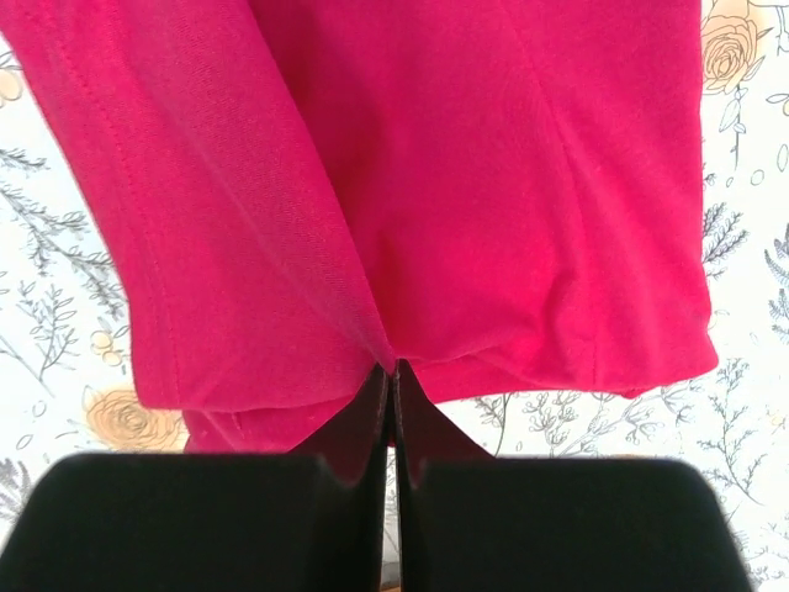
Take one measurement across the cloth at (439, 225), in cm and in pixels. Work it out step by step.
Actual span ~ 23.8 cm
Endpoints: (99, 225), (700, 225)
Span in the image = 700 - 99 = 601 px
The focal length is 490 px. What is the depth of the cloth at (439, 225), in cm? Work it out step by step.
Distance = focal length * actual span / span in the image = 490 * 23.8 / 601 = 19.4 cm
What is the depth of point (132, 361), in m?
0.20
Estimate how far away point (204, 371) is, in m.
0.19
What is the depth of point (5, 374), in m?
0.22
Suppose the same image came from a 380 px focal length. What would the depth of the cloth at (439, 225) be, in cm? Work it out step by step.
Distance = focal length * actual span / span in the image = 380 * 23.8 / 601 = 15.0 cm
